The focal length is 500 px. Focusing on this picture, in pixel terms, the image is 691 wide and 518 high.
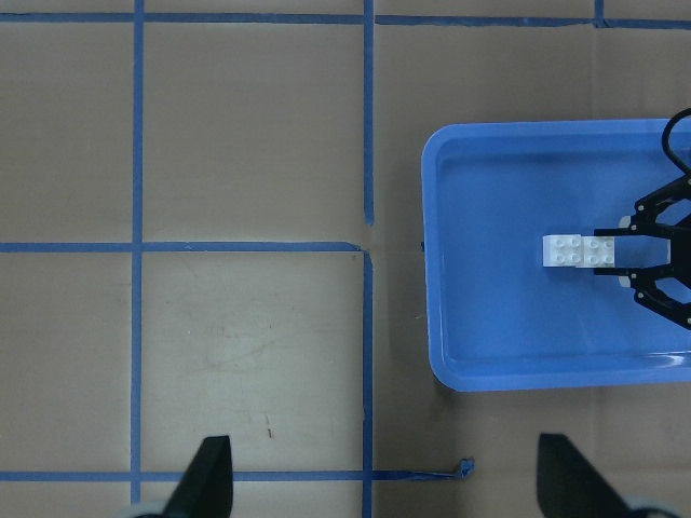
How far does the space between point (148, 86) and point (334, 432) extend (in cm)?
41.1

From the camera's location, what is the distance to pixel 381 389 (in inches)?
20.71

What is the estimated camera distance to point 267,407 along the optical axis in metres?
0.524

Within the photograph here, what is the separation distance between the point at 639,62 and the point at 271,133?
1.313 feet

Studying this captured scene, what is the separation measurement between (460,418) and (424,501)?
0.311 ft

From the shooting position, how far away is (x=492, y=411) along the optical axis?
52.8 centimetres

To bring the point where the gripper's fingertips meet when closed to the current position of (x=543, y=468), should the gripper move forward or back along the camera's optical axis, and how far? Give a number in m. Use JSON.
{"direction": "back", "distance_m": 0.019}

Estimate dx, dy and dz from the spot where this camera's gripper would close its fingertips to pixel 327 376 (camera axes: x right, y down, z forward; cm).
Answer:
(-3.4, 6.3, 36.5)

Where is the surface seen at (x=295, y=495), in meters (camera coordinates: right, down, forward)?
(-0.055, 0.245, 0.523)

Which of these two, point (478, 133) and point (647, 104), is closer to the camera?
point (478, 133)

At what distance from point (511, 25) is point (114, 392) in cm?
56.9

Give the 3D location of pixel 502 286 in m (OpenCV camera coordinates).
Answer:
(0.163, 0.027, 0.528)

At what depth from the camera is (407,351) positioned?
1.728 feet

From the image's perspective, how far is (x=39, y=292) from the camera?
0.520m

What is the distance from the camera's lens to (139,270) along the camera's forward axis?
523 millimetres

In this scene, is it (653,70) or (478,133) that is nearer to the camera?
(478,133)

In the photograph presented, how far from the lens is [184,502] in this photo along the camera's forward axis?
0.111m

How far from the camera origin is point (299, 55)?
0.527m

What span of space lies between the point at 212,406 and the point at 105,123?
31.6cm

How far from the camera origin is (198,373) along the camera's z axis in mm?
523

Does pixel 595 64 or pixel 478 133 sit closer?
pixel 478 133

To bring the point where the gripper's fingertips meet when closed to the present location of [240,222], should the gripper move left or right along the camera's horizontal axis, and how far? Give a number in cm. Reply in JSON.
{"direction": "left", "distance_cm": 12.6}

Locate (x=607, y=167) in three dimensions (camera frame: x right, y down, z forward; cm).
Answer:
(27.5, -9.9, 53.0)

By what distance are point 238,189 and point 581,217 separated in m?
0.363

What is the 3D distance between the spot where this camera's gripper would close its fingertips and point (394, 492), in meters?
0.411
